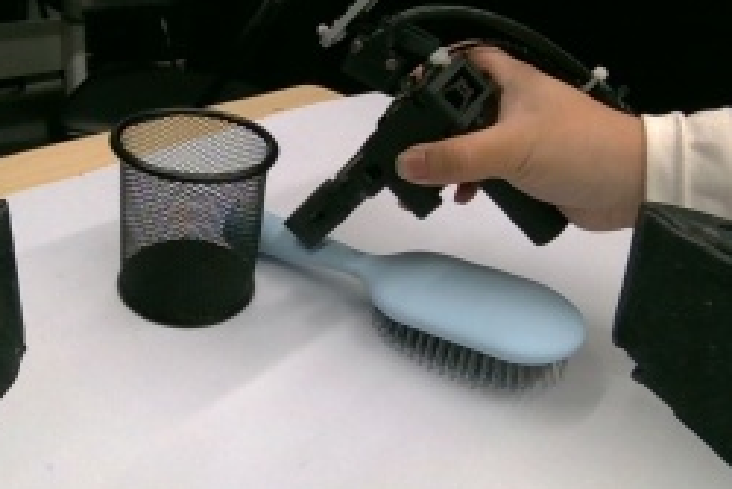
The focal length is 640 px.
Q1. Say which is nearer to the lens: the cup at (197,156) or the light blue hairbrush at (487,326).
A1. The light blue hairbrush

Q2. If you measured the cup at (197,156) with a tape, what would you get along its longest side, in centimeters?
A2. Approx. 12.8 centimeters

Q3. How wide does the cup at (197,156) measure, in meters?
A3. Approx. 0.073 meters

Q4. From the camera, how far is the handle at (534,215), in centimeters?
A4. Approx. 33.7 centimeters

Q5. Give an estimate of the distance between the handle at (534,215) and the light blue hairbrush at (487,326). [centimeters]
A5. Approx. 6.4 centimeters

